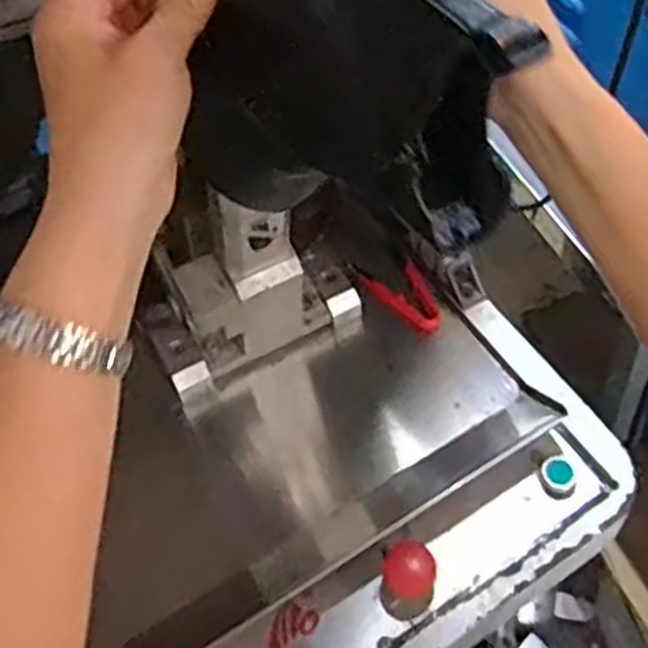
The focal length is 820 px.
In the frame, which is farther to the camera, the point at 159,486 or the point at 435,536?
the point at 159,486

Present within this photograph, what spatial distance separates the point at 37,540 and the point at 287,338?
1.568ft

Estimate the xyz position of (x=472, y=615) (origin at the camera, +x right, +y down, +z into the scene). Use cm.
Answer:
(11.1, 20.7, 63.6)

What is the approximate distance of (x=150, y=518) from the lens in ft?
2.650

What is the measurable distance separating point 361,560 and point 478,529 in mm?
97

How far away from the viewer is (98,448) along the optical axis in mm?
319

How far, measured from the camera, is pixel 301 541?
0.839m

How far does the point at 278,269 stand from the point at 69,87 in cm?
37.3

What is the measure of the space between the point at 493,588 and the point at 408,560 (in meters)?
0.066

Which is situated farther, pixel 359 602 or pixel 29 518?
pixel 359 602

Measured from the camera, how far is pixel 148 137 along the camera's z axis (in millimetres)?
310

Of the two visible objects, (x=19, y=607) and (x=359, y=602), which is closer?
(x=19, y=607)

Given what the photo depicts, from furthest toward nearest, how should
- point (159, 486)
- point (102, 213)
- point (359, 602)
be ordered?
point (159, 486) → point (359, 602) → point (102, 213)

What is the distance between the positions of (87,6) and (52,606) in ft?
0.705

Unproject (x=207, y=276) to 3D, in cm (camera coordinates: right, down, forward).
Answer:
(-9.1, -4.1, 68.2)

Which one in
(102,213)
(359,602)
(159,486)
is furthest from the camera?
(159,486)

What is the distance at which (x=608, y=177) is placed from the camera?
14.49 inches

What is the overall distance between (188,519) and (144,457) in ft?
0.230

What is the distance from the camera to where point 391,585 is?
0.657 m

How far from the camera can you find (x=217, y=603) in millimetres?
818

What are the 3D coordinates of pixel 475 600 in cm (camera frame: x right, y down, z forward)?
(11.5, 19.9, 64.3)

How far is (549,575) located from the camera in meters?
0.649

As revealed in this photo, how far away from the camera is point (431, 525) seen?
689mm
